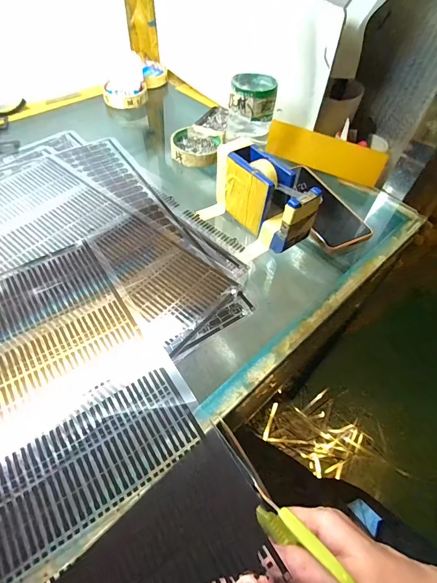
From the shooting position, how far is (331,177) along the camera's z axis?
20.33 inches

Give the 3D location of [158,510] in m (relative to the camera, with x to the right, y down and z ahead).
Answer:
(-0.063, 0.229, 0.339)

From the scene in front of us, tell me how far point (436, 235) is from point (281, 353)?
0.77m

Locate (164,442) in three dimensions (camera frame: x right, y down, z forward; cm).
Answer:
(-4.5, 12.5, 26.8)

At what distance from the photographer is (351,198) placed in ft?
1.70

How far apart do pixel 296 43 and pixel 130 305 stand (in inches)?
17.38

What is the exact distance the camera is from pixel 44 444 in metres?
0.26

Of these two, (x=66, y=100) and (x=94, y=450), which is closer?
(x=94, y=450)

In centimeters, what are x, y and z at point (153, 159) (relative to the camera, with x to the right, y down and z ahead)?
(-17.6, -36.0, 87.9)

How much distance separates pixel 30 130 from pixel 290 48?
48.2 centimetres

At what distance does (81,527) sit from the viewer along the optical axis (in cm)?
23.6

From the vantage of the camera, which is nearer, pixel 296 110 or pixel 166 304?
pixel 166 304

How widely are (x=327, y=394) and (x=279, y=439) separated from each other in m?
0.23

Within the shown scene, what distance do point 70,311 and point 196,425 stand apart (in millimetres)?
176

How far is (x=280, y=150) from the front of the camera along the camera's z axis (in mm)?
539

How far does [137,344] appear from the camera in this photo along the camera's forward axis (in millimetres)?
318

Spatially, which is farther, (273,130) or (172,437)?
(273,130)

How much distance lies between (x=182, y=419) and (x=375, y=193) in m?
0.44

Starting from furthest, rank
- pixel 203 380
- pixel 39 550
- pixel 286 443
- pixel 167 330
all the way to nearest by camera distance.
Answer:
pixel 286 443
pixel 203 380
pixel 167 330
pixel 39 550

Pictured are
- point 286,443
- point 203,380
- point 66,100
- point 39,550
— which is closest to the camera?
point 39,550

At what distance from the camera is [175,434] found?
27.0cm

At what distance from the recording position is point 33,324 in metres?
0.33

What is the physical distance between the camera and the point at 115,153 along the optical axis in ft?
1.68
